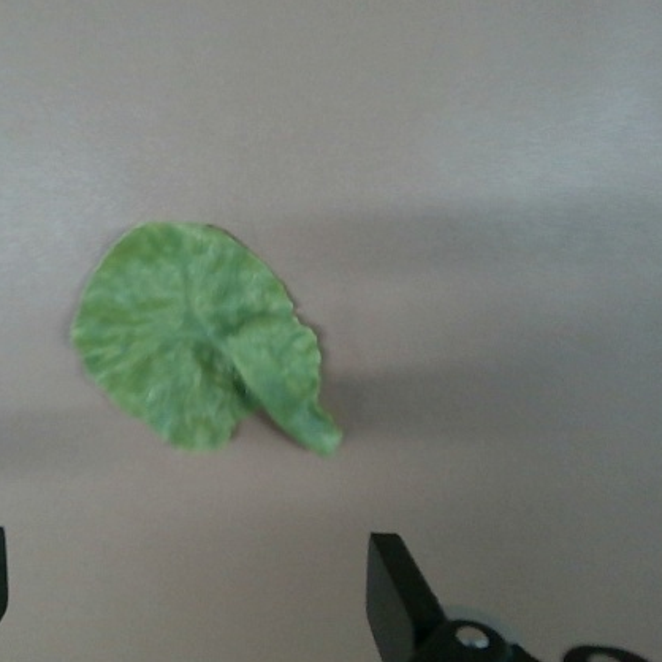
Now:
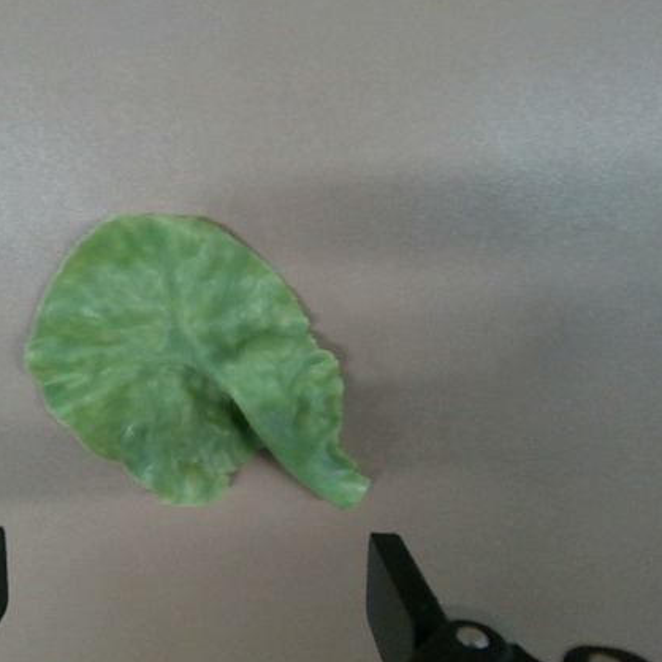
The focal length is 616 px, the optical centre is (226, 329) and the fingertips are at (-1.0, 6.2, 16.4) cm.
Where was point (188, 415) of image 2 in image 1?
[199, 380]
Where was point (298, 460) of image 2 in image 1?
[285, 414]
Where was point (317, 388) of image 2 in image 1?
[300, 357]
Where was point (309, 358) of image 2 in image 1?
[293, 334]
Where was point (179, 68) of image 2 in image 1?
[192, 110]
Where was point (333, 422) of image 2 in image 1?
[313, 384]
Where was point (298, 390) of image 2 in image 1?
[285, 359]
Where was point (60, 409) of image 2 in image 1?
[98, 375]
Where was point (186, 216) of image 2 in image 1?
[197, 223]
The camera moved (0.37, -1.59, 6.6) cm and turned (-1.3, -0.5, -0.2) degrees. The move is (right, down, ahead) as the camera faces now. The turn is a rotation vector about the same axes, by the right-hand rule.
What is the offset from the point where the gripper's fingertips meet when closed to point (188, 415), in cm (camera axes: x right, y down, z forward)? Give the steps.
Same point in image 1: (199, 380)
Lens distortion: small
Without the rotation = (199, 380) rotated by (1.3, 0.5, 0.2) degrees = (204, 366)
Disparity in y = 366 − 415 = -49 px
Pixels from centre = 366 − 329 = 37 px
Depth = (focal length × move down − pixels from centre × move ahead) / disparity = (616 × (-1.59) − 37 × 6.6) / (-49) = (-979.44 − 244.2) / (-49) = -1223.64 / (-49) = 25.0 cm
Right of the camera = (x − centre x) × depth / focal length = (188 − 226) × 25.0 / 616 = -1.5 cm
Down from the camera = (y − centre y) × depth / focal length = (415 − 329) × 25.0 / 616 = 3.5 cm
From the fingertips = (right, down, depth) − fingertips = (-1.5, 3.5, 25.0) − (-1.0, 6.2, 16.4) = (-0.5, -2.7, 8.6) cm
Would closing now pinch that exact spot? no
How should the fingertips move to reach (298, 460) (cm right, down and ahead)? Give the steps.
Same point in image 1: (285, 414)
Lens distortion: small
Without the rotation = (285, 414) rotated by (1.3, 0.5, 0.2) degrees = (290, 400)
Disparity in y = 400 − 460 = -60 px
Pixels from centre = 400 − 329 = 71 px
Depth = (focal length × move down − pixels from centre × move ahead) / disparity = (616 × (-1.59) − 71 × 6.6) / (-60) = (-979.44 − 468.6) / (-60) = -1448.04 / (-60) = 24.1 cm
Right of the camera = (x − centre x) × depth / focal length = (298 − 226) × 24.1 / 616 = 2.8 cm
Down from the camera = (y − centre y) × depth / focal length = (460 − 329) × 24.1 / 616 = 5.1 cm
From the fingertips = (right, down, depth) − fingertips = (2.8, 5.1, 24.1) − (-1.0, 6.2, 16.4) = (3.8, -1.1, 7.7) cm
Would closing now pinch that exact spot? no
